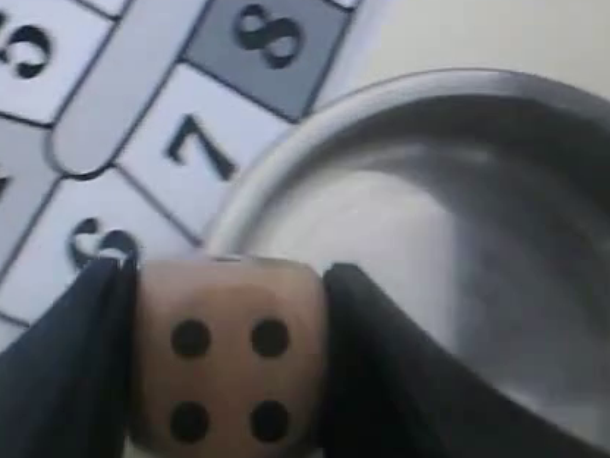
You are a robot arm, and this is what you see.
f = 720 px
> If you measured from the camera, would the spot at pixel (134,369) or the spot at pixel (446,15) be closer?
the spot at pixel (134,369)
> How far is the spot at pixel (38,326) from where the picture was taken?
9.1 cm
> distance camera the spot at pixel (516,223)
24.8 cm
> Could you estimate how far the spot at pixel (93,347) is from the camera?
8.8 cm
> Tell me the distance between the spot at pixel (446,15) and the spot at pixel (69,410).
21.1 cm
